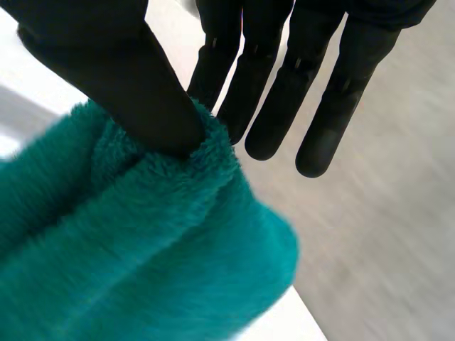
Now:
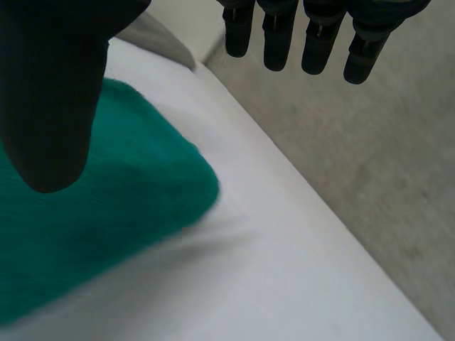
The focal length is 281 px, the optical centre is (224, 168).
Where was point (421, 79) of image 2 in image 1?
[402, 185]
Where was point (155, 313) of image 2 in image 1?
out of view
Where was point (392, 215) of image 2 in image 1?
[373, 326]
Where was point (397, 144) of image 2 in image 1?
[378, 246]
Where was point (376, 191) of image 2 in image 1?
[356, 295]
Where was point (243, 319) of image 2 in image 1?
out of view
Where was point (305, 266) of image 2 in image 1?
out of view
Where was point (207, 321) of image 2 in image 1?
out of view
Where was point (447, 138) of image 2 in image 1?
[429, 248]
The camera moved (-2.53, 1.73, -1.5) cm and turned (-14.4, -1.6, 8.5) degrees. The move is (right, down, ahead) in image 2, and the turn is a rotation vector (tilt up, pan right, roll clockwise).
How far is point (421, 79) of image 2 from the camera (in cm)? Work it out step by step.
Match in image 1: (402, 185)
Lens distortion: small
With the camera's turn undone = (402, 185) rotated by (14.4, 1.6, -8.5) degrees = (414, 85)
Parallax in x = 414 - 421 = -7 px, too small to triangulate
Depth by eye ≈ 57.4 cm
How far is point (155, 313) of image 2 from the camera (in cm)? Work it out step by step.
Match in image 1: out of view, so can't triangulate
Depth by eye ≈ 18.6 cm
